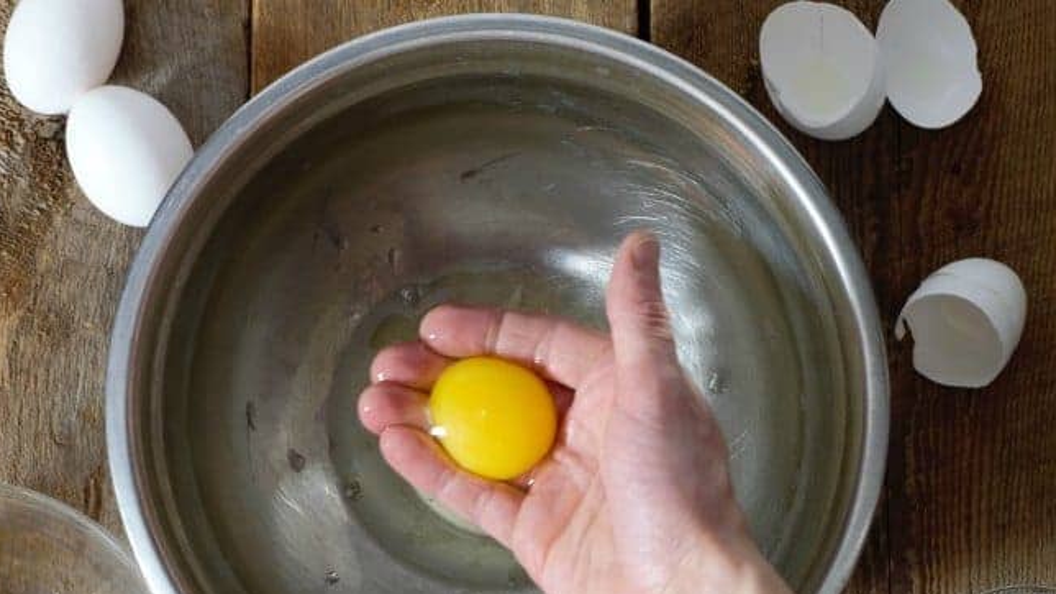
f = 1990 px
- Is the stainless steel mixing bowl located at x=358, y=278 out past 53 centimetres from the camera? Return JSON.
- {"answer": true}
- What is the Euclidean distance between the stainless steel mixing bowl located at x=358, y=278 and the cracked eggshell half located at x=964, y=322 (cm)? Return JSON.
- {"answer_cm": 22.5}
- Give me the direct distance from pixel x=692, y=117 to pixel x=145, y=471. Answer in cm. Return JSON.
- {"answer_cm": 22.6}
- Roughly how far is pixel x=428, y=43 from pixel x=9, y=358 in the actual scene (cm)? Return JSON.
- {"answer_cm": 20.1}
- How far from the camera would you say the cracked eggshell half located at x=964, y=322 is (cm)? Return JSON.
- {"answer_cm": 73.1}
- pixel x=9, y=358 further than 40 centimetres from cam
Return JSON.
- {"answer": true}
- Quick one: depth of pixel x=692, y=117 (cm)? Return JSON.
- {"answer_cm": 69.4}
